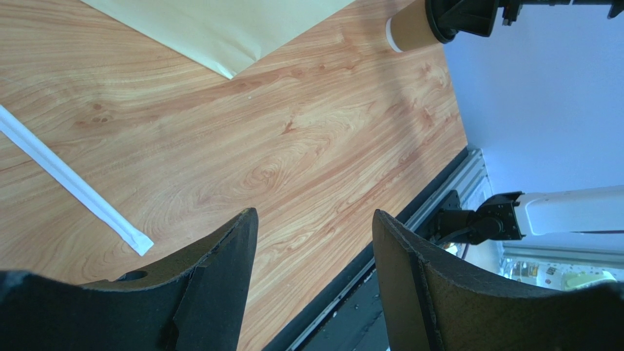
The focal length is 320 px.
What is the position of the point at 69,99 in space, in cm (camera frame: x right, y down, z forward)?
(-19.0, -6.1, 24.0)

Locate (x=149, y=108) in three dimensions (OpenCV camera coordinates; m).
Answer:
(-0.148, -0.062, 0.279)

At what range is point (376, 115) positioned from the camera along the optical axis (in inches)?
20.16

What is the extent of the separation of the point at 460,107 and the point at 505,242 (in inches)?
15.65

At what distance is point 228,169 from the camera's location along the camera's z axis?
32.8cm

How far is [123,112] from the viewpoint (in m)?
0.265

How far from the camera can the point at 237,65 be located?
0.312m

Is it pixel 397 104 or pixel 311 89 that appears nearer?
pixel 311 89

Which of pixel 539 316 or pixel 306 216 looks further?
pixel 306 216

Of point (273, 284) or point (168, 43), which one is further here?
point (273, 284)

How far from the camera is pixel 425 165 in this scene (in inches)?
24.10

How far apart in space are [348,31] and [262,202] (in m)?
0.302

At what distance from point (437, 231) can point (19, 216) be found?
586 millimetres

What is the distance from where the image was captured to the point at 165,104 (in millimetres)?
289

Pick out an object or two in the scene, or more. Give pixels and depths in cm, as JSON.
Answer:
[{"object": "cup", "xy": [408, 28], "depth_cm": 50.2}]

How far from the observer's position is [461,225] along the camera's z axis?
564mm

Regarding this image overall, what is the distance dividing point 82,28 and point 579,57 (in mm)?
795

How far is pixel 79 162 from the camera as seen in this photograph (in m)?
0.242
